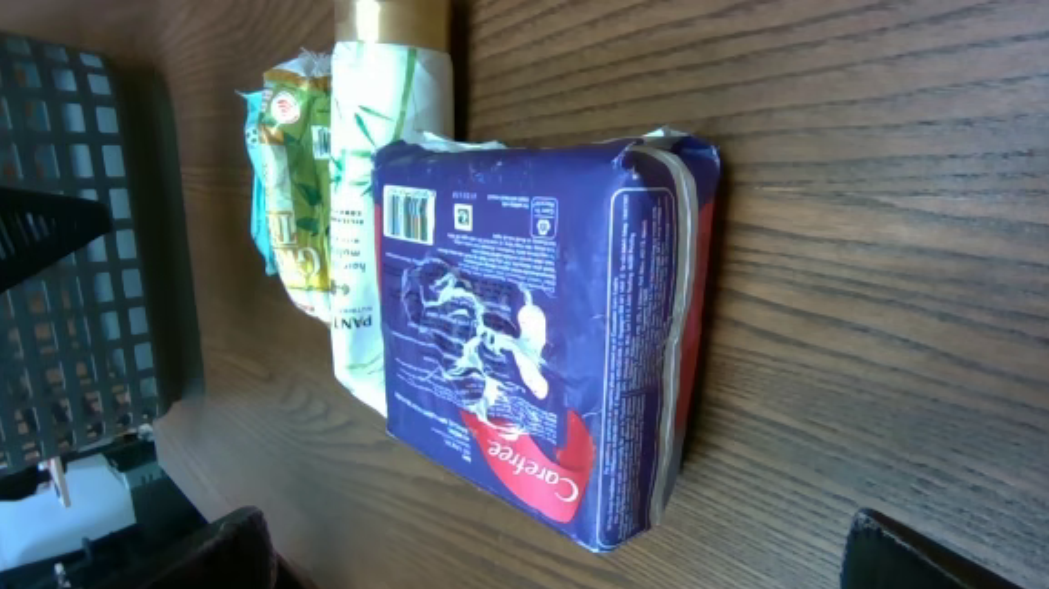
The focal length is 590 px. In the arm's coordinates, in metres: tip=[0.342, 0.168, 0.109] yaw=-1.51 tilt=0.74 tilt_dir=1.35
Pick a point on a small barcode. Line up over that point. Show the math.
Small barcode: at (408, 202)
Where the gripper would land: (810, 370)
Offset right in the picture ≈ -0.124 m
Offset up in the picture ≈ 0.049 m
Picture right, in the arm's axes = (cos(yaw), sin(yaw)) = (cos(-1.51), sin(-1.51)) = (0.061, -0.998)
Picture up, in the arm's axes = (-sin(yaw), cos(yaw)) = (0.998, 0.061)
Move = offset right · picture right + offset up · picture up = -0.124 · (0.061, -0.998) + 0.049 · (0.998, 0.061) = (0.041, 0.127) m
New position = tip + move = (0.342, 0.168) + (0.041, 0.127) = (0.383, 0.295) m
Length of the move = √(0.041² + 0.127²) = 0.133 m
Lined up before moving (within 0.02 m)? 0.133 ≥ 0.02, so no
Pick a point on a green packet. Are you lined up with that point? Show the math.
Green packet: at (295, 97)
Where the gripper would land: (810, 370)
Offset right in the picture ≈ -0.225 m
Offset up in the picture ≈ 0.093 m
Picture right, in the arm's axes = (cos(yaw), sin(yaw)) = (cos(-1.51), sin(-1.51)) = (0.061, -0.998)
Picture up, in the arm's axes = (-sin(yaw), cos(yaw)) = (0.998, 0.061)
Move = offset right · picture right + offset up · picture up = -0.225 · (0.061, -0.998) + 0.093 · (0.998, 0.061) = (0.079, 0.230) m
New position = tip + move = (0.342, 0.168) + (0.079, 0.230) = (0.421, 0.398) m
Length of the move = √(0.079² + 0.230²) = 0.243 m
Lined up (within 0.02 m)? 0.243 ≥ 0.02, so no
